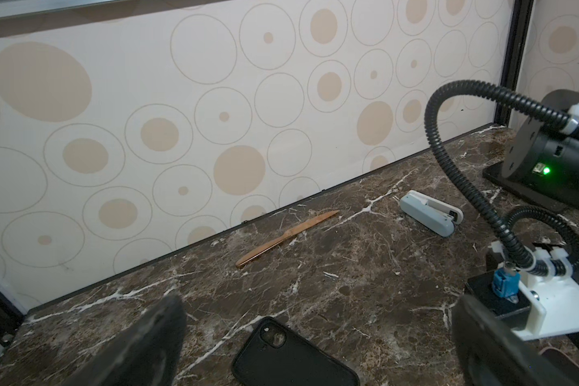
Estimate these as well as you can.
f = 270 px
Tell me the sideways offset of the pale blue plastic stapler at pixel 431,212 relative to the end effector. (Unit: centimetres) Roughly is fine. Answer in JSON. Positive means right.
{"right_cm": 20}
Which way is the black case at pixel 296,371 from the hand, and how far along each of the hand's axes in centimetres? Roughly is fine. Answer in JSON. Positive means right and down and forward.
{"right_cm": -2, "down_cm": 28, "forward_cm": 12}
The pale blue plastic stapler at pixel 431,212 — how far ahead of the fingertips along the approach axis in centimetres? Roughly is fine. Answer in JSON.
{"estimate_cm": 32}
